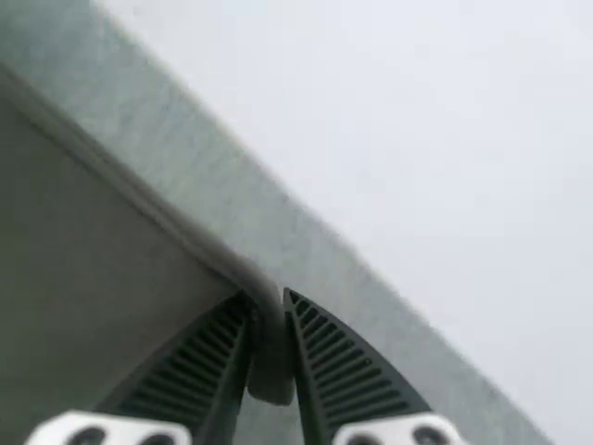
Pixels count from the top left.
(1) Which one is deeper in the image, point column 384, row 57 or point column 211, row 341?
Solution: Point column 384, row 57
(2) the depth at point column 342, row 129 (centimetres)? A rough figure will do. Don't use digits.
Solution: Thirty-three centimetres
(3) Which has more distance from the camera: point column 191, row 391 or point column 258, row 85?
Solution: Point column 258, row 85
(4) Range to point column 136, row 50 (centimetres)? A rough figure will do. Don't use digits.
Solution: Thirty centimetres
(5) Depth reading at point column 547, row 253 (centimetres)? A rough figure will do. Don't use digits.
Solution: Thirty-six centimetres
